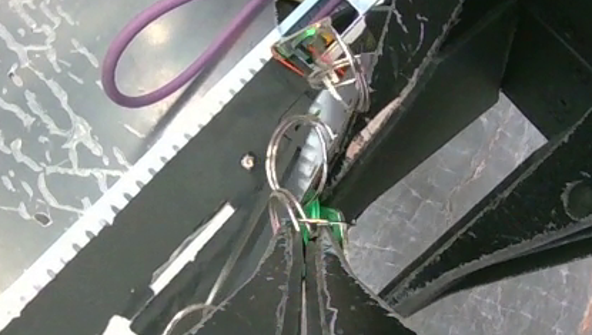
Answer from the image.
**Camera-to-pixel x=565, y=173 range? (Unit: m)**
0.117 metres

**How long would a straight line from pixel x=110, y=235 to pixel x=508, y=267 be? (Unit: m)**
0.279 metres

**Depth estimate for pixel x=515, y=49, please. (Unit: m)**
0.159 metres

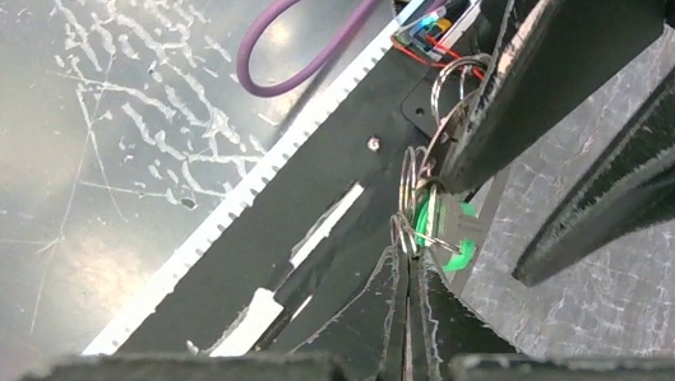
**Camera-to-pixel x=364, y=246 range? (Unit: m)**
0.384 metres

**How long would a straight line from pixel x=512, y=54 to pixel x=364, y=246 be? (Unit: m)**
0.269 metres

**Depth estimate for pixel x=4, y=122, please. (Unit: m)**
0.405 metres

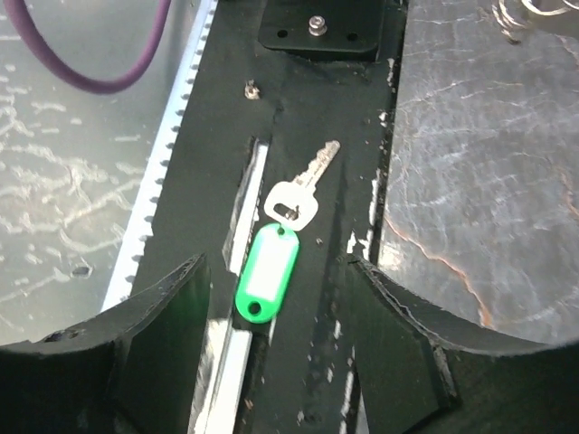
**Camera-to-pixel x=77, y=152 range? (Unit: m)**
0.226 metres

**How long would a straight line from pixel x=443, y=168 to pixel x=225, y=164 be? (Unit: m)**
0.112 metres

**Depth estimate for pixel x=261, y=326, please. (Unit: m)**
0.183 metres

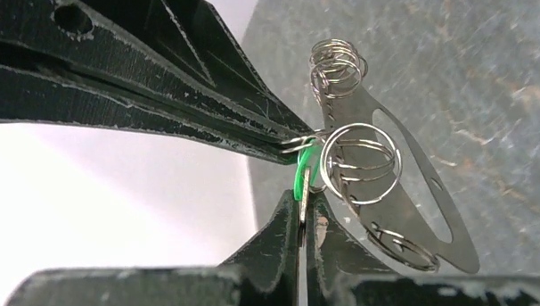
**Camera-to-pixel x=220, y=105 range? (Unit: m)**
0.124 metres

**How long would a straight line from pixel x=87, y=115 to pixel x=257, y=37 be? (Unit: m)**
0.828 metres

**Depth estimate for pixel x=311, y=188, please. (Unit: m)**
0.140 metres

